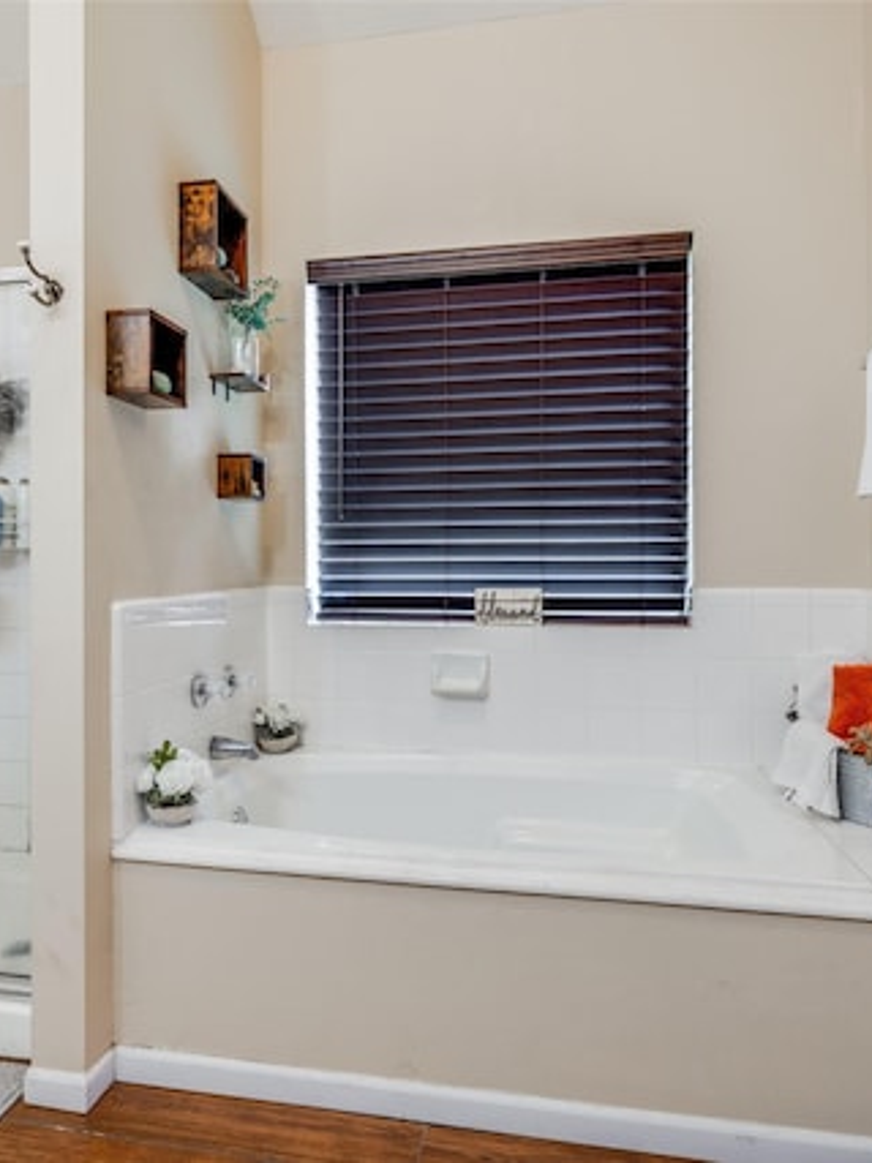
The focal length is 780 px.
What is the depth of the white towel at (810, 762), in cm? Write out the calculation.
Edges: (807, 718), (807, 811)
Physical size ≈ 22.1 cm
Size in pixels = 811 − 718 = 93 px
Depth = focal length × physical size ÷ size in pixels = 780 × 22.1 ÷ 93 = 185.4 cm
